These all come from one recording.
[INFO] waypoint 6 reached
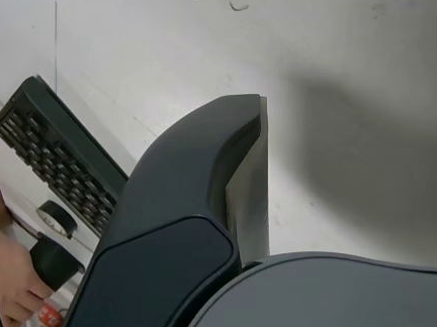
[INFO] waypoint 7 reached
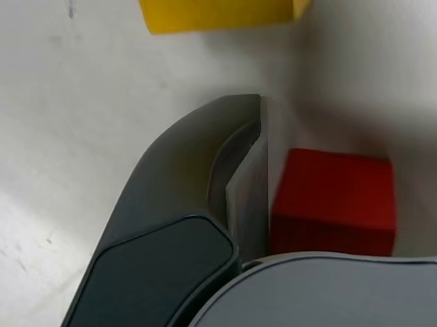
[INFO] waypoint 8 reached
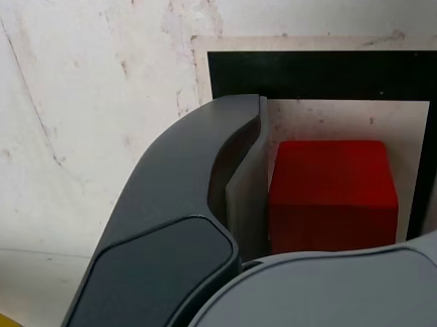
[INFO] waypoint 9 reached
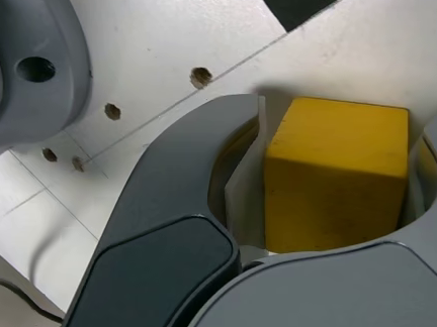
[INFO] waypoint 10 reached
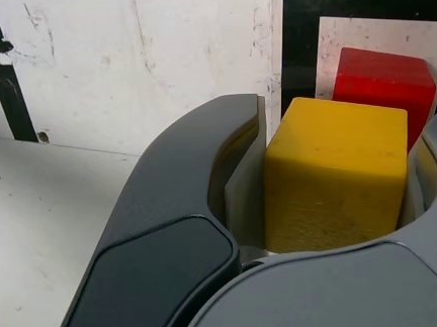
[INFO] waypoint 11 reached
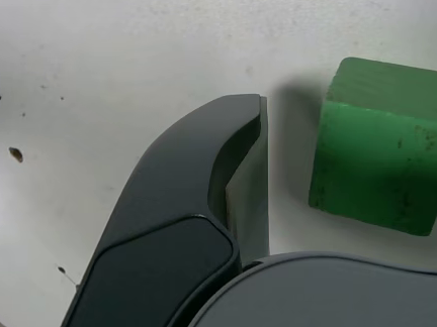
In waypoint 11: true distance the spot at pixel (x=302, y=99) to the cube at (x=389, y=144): 2 inches
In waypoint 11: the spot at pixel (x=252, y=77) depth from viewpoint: 6 inches
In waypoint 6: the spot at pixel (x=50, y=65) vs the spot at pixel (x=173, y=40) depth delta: 3 inches
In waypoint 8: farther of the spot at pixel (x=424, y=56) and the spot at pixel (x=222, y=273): the spot at pixel (x=424, y=56)
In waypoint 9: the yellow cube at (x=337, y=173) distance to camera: 4 inches
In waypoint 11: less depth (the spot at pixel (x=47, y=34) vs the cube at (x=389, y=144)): the cube at (x=389, y=144)
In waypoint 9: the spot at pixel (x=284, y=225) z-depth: 5 inches
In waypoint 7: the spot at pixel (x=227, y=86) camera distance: 6 inches
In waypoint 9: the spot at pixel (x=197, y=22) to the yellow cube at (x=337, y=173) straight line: 3 inches
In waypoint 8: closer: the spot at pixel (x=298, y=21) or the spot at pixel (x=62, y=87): the spot at pixel (x=298, y=21)
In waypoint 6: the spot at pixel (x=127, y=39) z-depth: 7 inches
